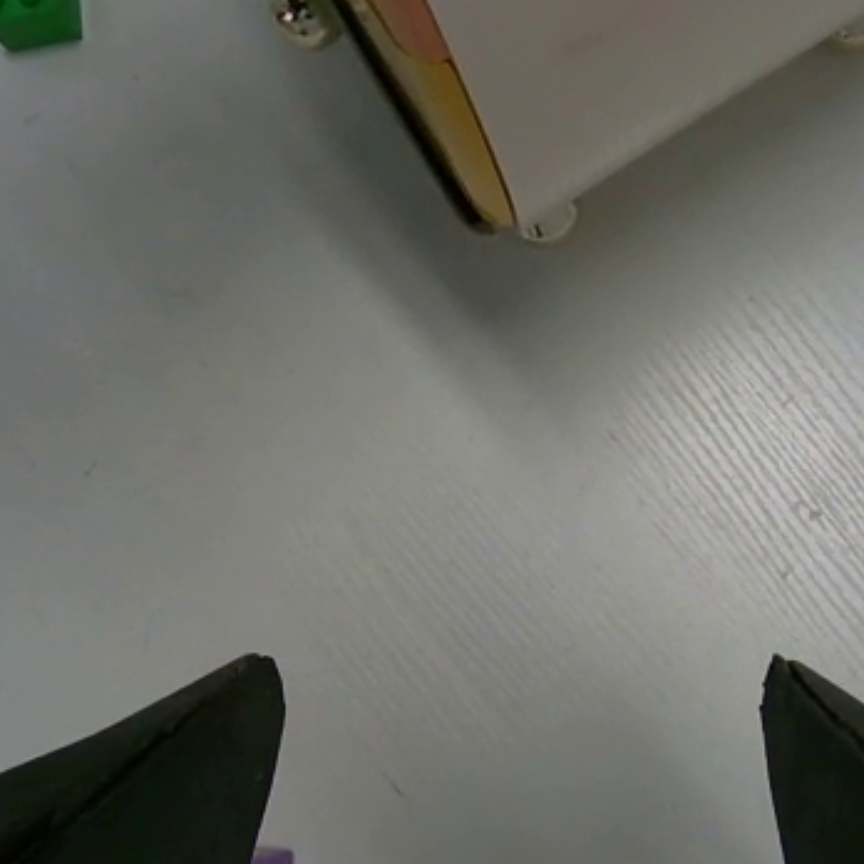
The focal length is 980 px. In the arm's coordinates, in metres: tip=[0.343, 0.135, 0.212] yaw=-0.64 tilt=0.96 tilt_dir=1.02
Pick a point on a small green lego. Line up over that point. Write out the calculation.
Small green lego: at (28, 1)
Going straight down, the gripper lands at: (610, 660)
Offset right in the image ~ -0.220 m
Offset up in the image ~ 0.245 m
Image right, in the arm's axes = (cos(yaw), sin(yaw)) = (cos(-0.64), sin(-0.64)) = (0.802, -0.597)
Image up, in the arm's axes = (-sin(yaw), cos(yaw)) = (0.597, 0.802)
Move = offset right * image right + offset up * image up = -0.220 * (0.802, -0.597) + 0.245 * (0.597, 0.802) = (-0.030, 0.328) m
New position = tip + move = (0.343, 0.135) + (-0.030, 0.328) = (0.313, 0.463) m
Length of the move = sqrt((-0.030)**2 + 0.328**2) = 0.329 m
Lined up before moving (within 0.02 m)? 0.329 >= 0.02, so no
